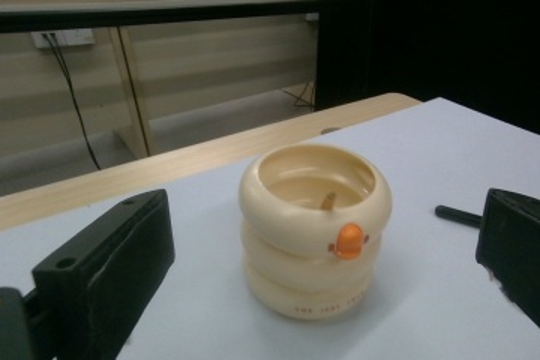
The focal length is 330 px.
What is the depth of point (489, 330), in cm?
23.5
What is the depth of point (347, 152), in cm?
24.1
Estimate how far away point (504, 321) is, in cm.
24.2
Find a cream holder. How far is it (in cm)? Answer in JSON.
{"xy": [311, 170], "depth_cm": 25.7}
